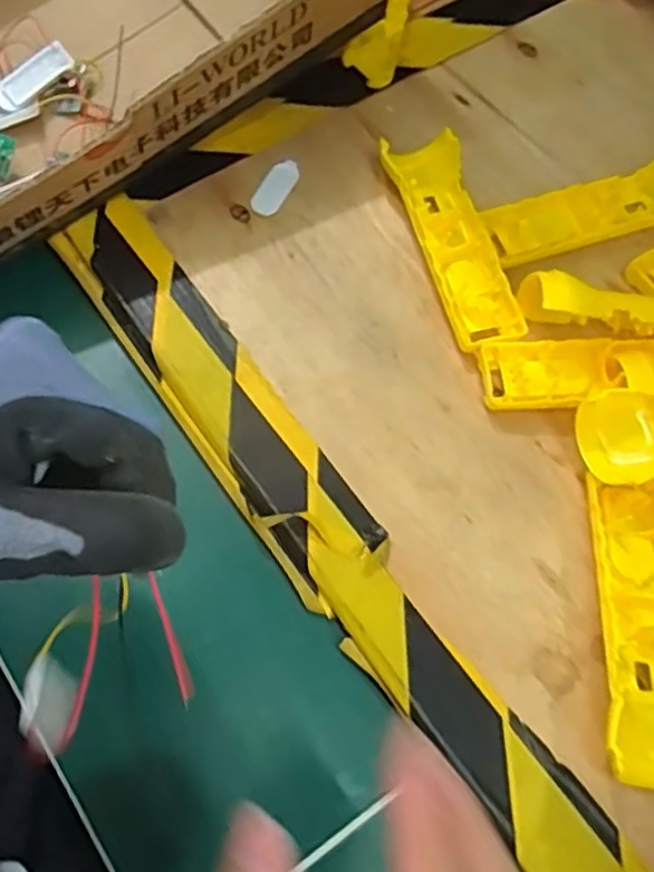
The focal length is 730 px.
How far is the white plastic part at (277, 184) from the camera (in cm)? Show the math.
Endpoints: (293, 160), (257, 215)
True span ~ 4.6 cm
Span in the image = sqrt((293 - 257)**2 + (215 - 160)**2) = 66 px
Depth = focal length * true span / span in the image = 730 * 4.6 / 66 = 50.9 cm
